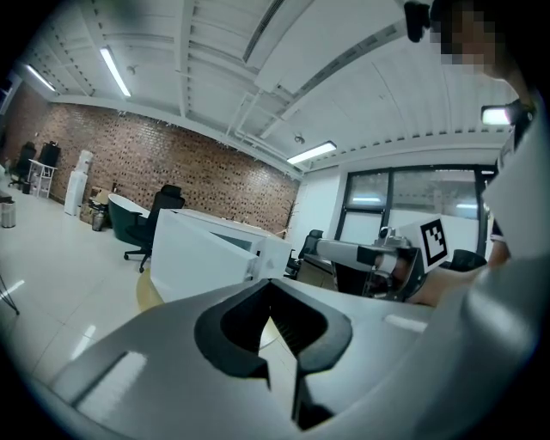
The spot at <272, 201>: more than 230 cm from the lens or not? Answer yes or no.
Yes.
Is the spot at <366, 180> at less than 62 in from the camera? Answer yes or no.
No.
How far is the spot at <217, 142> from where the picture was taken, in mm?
2571 mm.
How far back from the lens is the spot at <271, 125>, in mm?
2077 mm.
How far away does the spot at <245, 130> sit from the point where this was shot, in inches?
103.2 in.
